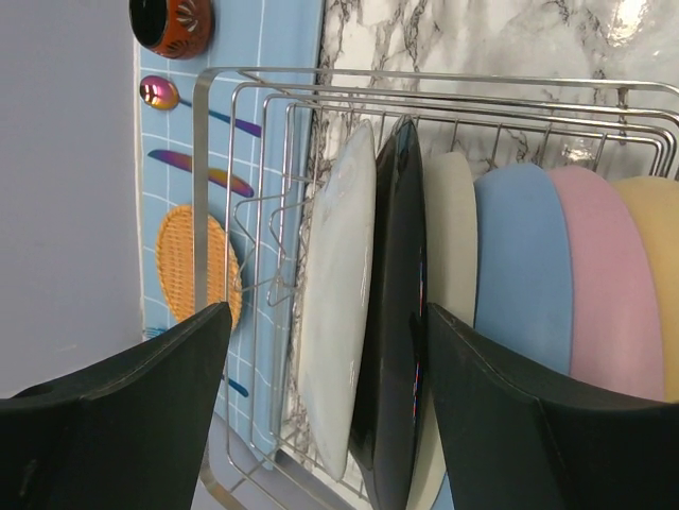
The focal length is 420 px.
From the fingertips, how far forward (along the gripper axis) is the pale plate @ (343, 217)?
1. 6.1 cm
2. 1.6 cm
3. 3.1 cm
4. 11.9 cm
3
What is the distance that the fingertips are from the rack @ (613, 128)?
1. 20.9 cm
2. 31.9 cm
1
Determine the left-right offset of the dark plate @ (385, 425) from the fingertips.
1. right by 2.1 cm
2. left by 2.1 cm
1
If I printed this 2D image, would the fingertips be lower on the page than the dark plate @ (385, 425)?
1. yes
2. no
2
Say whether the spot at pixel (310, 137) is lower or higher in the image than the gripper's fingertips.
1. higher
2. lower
1
